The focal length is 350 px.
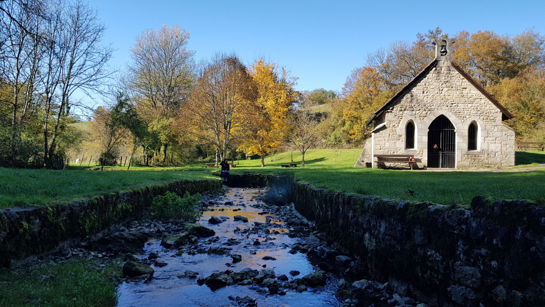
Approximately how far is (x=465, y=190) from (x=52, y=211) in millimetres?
7807

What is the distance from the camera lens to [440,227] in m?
4.63

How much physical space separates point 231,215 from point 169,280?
6771 mm

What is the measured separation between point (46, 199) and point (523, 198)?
760 centimetres

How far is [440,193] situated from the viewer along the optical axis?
682 cm

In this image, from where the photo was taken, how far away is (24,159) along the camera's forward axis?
67.2 ft

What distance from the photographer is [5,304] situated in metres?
3.57

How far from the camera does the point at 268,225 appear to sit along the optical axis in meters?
10.5

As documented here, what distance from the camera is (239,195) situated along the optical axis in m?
19.2

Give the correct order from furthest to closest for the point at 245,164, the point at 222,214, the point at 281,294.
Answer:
1. the point at 245,164
2. the point at 222,214
3. the point at 281,294

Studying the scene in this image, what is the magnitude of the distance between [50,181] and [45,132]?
1530 cm

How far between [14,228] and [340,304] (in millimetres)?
4815

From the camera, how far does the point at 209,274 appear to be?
241 inches

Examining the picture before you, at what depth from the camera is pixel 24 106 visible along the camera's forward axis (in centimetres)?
2253

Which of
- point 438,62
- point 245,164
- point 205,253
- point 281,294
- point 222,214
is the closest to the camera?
point 281,294

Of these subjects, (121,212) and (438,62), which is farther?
(438,62)

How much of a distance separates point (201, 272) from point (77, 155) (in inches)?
1894

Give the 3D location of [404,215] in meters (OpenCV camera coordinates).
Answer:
(2.02, 0.96, 5.40)

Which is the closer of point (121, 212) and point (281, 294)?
point (281, 294)

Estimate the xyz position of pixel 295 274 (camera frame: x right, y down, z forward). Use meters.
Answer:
(0.40, 2.13, 6.20)

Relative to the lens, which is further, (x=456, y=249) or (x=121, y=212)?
(x=121, y=212)

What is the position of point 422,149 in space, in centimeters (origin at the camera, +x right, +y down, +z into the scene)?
(979, -25, 2291)

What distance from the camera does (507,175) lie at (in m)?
13.7
